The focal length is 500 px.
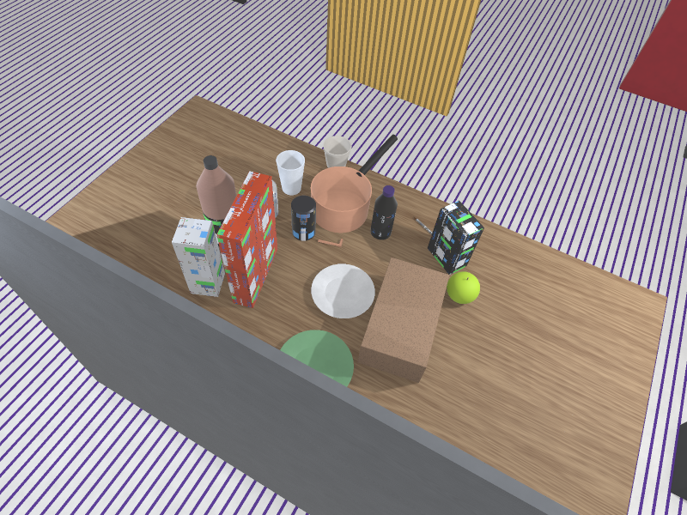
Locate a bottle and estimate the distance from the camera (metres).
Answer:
[384, 214], 1.321 metres

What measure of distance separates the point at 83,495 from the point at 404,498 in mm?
1330

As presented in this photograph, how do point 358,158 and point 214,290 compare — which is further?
point 358,158

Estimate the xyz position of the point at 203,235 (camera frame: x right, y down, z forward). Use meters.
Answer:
(-0.309, -0.049, 1.113)

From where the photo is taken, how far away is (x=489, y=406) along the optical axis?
1.154 meters

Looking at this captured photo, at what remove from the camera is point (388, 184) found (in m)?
1.538

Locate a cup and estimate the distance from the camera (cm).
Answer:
[337, 148], 156.0 cm

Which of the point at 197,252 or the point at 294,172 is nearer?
the point at 197,252

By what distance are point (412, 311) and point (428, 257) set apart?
0.834ft

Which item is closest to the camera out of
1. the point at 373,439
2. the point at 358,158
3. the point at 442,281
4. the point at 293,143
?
the point at 373,439

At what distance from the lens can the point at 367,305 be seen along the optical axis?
4.172 ft

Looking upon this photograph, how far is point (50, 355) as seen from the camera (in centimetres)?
200.4

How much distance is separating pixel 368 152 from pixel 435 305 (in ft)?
5.702

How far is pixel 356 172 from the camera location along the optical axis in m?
1.432

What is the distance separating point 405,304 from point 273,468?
2.074 feet

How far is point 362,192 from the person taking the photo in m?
1.468

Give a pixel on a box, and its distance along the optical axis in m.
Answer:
(199,256), 1.132 m

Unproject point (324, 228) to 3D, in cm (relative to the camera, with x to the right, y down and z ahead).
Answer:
(-5.5, -8.2, 142.3)

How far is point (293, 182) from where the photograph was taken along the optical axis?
143.6 centimetres

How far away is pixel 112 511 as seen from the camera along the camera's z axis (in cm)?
170.3
